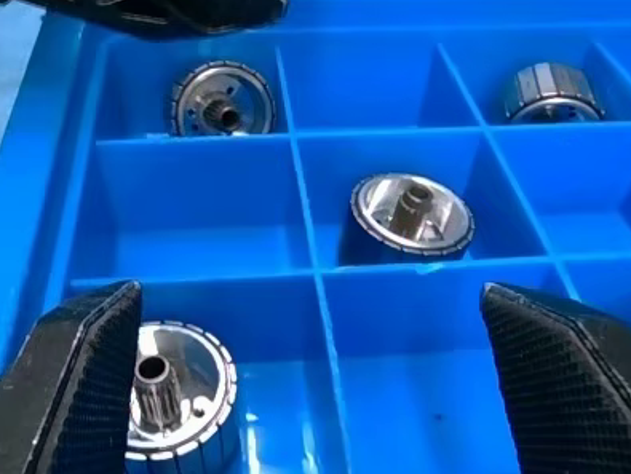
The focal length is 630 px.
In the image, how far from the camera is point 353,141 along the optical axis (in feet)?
0.568

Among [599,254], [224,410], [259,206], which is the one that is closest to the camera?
[224,410]

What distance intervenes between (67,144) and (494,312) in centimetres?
10.3

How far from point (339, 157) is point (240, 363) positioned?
62 mm

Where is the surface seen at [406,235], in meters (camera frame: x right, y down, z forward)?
(0.022, 0.000, 0.162)

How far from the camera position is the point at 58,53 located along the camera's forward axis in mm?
165

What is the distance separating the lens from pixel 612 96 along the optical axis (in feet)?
0.683

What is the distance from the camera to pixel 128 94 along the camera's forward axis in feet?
0.654

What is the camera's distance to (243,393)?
151mm

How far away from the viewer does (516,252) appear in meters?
0.162

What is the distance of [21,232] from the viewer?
117mm

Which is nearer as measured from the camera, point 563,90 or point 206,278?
point 206,278

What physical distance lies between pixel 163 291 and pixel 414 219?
0.067m

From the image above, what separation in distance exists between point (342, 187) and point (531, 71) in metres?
0.073

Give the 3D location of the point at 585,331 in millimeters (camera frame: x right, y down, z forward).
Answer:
(32, 12, 80)

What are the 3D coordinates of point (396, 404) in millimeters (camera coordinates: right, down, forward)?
(19, 41, 154)

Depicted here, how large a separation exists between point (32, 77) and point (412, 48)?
4.58 inches

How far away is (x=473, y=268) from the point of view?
5.73 inches

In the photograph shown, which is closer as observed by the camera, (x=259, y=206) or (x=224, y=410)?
(x=224, y=410)

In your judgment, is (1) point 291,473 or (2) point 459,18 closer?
(1) point 291,473

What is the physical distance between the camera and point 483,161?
0.180m

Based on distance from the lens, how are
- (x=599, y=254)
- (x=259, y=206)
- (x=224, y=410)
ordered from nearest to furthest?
(x=224, y=410) < (x=599, y=254) < (x=259, y=206)

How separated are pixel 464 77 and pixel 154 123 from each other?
0.339 ft
